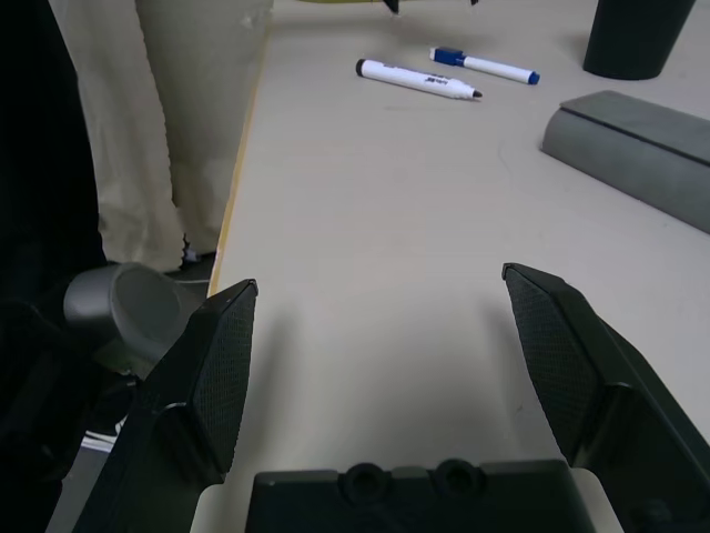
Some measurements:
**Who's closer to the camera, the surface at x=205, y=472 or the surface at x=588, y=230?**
The surface at x=205, y=472 sits closer.

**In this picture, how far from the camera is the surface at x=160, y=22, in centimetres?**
Around 97.1 centimeters.

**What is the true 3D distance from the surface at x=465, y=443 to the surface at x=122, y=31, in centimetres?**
~112.6 centimeters

